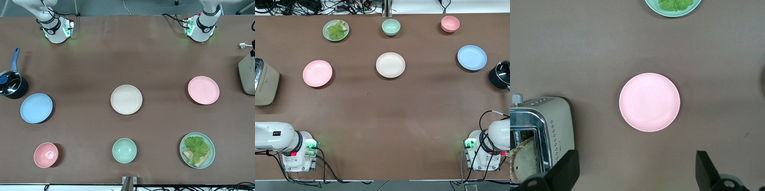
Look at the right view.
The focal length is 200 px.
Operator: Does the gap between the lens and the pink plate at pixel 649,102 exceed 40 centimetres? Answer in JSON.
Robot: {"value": true}
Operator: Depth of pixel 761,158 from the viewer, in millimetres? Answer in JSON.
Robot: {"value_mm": 692}
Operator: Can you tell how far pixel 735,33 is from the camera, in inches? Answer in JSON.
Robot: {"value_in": 24.2}
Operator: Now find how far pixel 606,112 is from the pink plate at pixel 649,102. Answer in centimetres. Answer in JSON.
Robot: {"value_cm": 15.0}
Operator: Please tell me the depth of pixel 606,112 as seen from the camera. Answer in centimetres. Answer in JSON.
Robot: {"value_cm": 69.3}
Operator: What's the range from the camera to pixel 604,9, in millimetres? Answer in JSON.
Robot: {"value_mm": 627}
